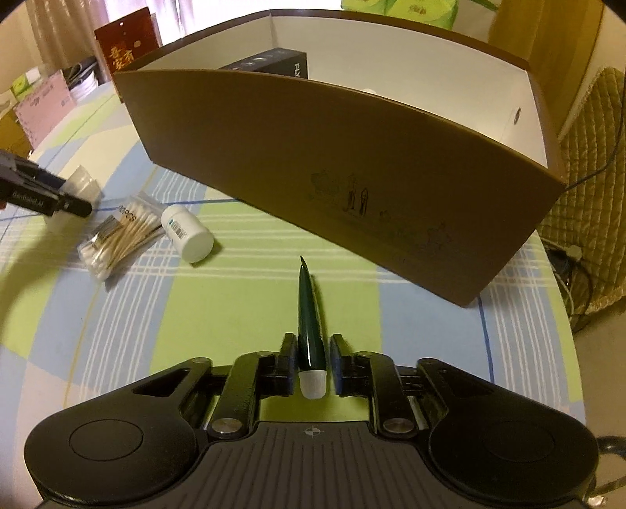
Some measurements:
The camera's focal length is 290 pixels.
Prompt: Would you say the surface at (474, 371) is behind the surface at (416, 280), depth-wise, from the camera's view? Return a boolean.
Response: false

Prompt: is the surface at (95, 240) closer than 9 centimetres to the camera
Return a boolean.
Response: false

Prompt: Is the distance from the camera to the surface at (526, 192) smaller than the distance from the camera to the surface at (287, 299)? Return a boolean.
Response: true

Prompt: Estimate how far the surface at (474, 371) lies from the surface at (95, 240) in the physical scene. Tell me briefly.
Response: It's about 29.0 centimetres.

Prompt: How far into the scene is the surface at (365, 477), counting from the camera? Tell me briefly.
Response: I'd say 4.2 centimetres.

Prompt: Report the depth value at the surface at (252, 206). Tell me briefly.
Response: It's roughly 23.0 centimetres from the lens.

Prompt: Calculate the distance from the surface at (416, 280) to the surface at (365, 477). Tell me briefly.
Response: Approximately 15.7 centimetres.

